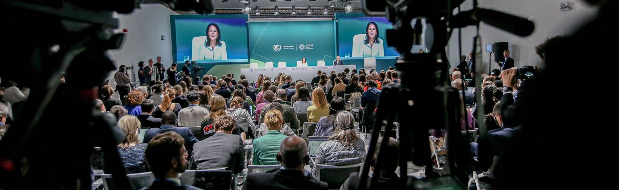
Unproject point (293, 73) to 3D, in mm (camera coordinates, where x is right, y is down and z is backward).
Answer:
(-610, -828, -15148)

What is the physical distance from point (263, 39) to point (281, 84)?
9.56 metres

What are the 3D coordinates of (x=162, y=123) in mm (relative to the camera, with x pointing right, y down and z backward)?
(-1421, 279, -3834)

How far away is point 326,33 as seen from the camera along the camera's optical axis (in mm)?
18328

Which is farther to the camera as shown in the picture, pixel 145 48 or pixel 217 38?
pixel 217 38

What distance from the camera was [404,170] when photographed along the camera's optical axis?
3.03 ft

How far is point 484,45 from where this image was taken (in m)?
13.3

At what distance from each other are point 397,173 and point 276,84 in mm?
6868

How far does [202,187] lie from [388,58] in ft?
51.2

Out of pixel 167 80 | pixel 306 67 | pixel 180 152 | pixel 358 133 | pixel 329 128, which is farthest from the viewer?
pixel 306 67

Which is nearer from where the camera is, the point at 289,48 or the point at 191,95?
the point at 191,95

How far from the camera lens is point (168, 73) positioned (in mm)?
12859

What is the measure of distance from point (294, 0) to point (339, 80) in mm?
10693

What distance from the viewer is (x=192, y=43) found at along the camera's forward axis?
16.5 metres

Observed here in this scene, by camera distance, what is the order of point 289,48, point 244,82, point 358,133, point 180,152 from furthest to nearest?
point 289,48
point 244,82
point 358,133
point 180,152

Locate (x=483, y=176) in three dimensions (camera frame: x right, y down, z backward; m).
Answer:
(1.47, 0.69, -3.35)

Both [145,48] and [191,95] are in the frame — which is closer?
[191,95]

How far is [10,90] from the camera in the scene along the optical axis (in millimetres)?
5633

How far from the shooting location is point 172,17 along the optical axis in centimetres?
1664

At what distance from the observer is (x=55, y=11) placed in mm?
614

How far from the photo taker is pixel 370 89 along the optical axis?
18.6 feet

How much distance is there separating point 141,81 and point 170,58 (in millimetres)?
5311

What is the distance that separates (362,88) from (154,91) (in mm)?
3645
